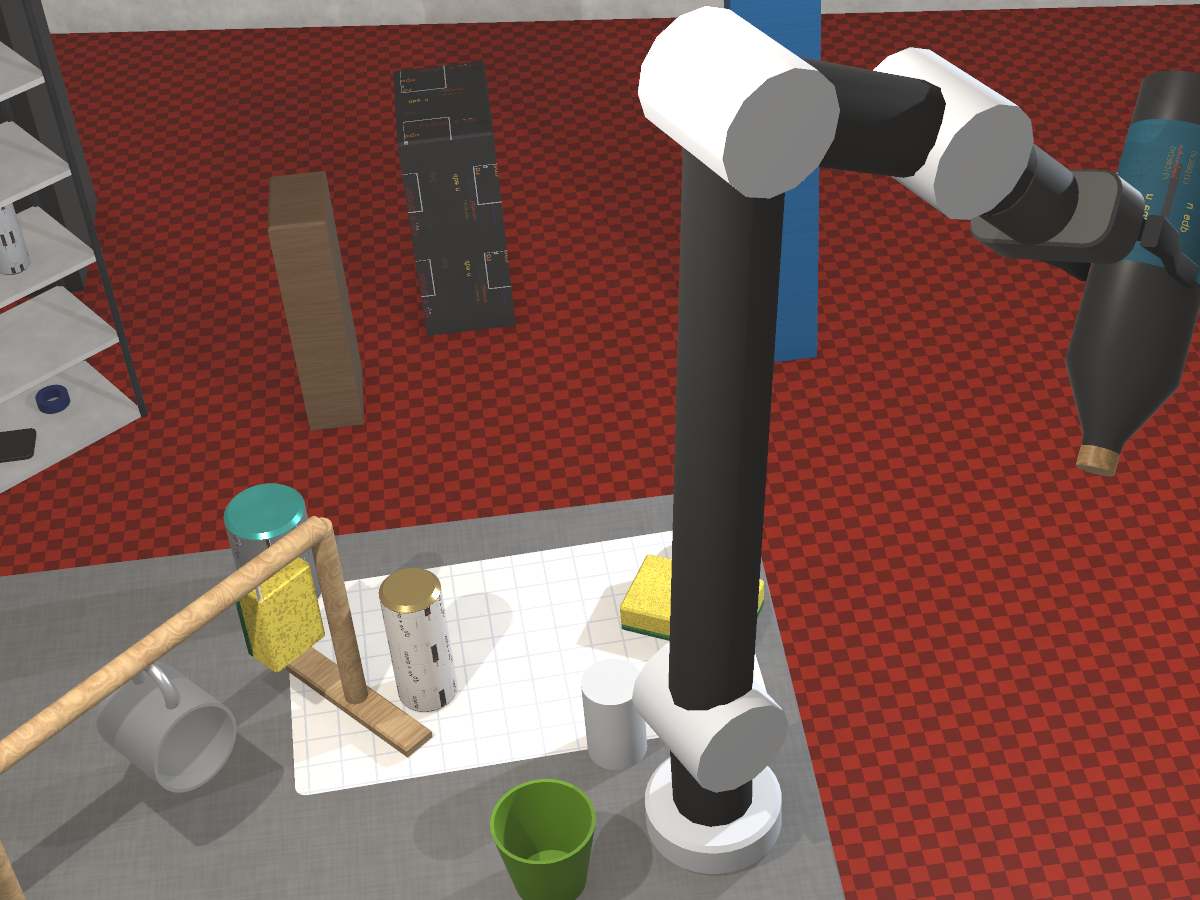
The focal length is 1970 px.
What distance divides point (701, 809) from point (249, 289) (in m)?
2.206

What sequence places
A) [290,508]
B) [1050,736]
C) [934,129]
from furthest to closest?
[1050,736]
[290,508]
[934,129]

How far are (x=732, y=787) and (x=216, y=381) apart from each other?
203.7 cm

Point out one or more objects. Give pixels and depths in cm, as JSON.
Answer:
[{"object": "mug", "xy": [152, 716], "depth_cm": 152.6}, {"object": "sponge", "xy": [282, 617], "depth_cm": 161.5}]

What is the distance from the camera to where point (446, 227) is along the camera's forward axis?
328.9 cm

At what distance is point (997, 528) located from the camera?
9.814 ft

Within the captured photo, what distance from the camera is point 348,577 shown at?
187.1 cm

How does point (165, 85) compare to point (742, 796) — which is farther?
point (165, 85)

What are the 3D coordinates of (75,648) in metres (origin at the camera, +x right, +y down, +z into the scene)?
(-0.485, 0.184, 1.824)

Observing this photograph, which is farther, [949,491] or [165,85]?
[165,85]

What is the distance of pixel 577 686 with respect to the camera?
1.749m

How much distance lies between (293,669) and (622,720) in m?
0.326

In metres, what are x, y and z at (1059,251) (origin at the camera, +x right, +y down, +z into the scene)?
(0.331, -0.143, 1.421)

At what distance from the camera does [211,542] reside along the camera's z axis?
308.0 cm

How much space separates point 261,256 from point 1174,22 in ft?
6.334

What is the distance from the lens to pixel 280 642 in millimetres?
1627

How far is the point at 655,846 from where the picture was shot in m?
1.607

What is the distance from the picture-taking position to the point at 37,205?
126.65 inches
